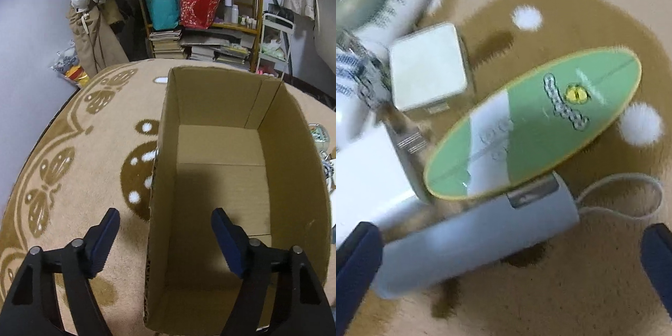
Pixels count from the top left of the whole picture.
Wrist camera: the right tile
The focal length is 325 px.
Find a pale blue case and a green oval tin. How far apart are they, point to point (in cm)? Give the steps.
Pale blue case: pixel (476, 238), depth ~ 14.3 cm
Green oval tin: pixel (540, 122), depth ~ 18.0 cm
Difference across the image ~ 6.3 cm
Depth difference = 18.0 - 14.3 = 3.7 cm
Straight-line distance = sqrt(difference across the image**2 + depth difference**2) = sqrt(6.3**2 + 3.7**2) = 7.3 cm
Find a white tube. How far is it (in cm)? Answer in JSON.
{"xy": [345, 90], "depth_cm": 17.2}
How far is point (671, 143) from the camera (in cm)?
17.2
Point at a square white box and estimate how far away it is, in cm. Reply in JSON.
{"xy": [429, 72], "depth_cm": 18.2}
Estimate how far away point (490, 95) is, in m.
0.194
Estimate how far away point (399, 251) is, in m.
0.145
